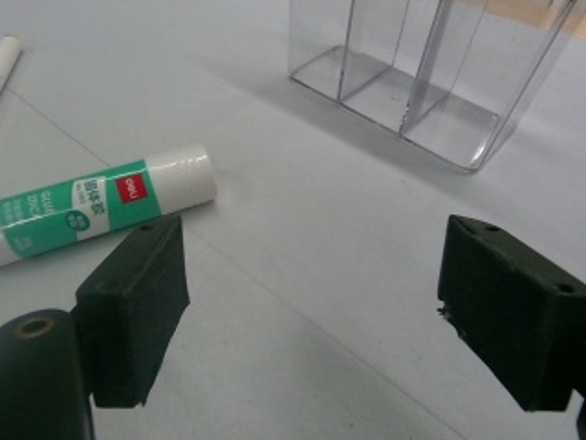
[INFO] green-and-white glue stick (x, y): x=86, y=219
